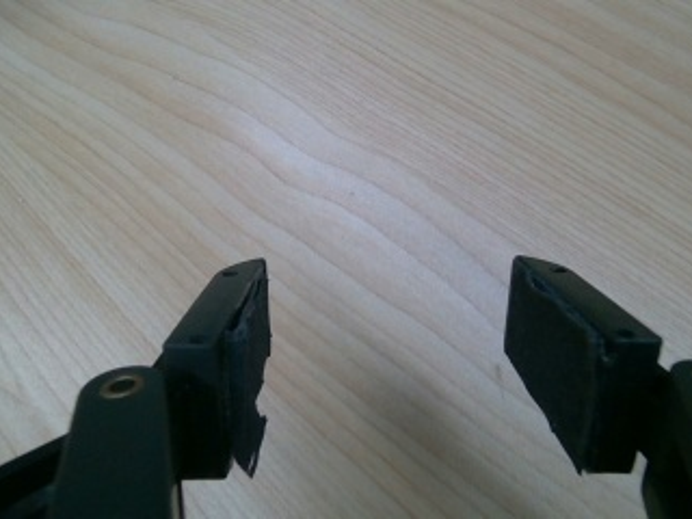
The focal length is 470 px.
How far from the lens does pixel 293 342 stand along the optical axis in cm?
14.7

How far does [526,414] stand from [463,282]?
4.4 centimetres

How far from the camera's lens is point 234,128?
0.181 metres

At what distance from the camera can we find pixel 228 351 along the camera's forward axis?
0.072m

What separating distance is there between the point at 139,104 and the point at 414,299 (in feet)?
0.435

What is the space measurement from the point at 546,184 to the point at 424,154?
0.146 ft

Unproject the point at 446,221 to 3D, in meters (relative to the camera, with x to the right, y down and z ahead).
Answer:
(0.035, -0.013, 0.162)

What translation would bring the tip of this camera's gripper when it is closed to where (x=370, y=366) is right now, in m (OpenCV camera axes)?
(-0.002, 0.026, 0.031)

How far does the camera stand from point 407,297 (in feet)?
0.498

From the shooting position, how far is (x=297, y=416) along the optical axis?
0.455 feet

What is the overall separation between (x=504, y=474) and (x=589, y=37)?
0.175 m

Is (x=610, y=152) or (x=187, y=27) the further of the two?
(x=187, y=27)

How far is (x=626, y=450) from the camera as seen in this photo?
0.072 m

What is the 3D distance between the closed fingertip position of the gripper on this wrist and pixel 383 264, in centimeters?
4.5

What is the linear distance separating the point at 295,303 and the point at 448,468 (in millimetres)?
67

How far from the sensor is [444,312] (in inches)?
5.89

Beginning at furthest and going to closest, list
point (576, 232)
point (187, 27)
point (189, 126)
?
point (187, 27) > point (189, 126) > point (576, 232)

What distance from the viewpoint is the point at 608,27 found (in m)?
0.196

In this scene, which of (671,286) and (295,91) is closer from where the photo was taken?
(671,286)

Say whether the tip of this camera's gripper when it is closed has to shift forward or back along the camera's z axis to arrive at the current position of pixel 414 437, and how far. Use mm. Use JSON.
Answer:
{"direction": "forward", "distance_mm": 23}

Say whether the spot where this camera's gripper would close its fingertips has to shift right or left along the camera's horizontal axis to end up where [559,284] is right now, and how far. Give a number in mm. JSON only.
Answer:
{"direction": "right", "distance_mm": 29}

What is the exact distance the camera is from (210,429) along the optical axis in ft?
0.231

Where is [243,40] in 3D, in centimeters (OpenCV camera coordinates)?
(-4.4, -9.3, 19.9)

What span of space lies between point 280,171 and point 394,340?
7.4cm

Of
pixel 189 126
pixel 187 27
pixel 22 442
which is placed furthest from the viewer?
pixel 187 27

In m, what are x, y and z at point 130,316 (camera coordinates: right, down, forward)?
(-0.070, 0.019, 0.152)

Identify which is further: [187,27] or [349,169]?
[187,27]
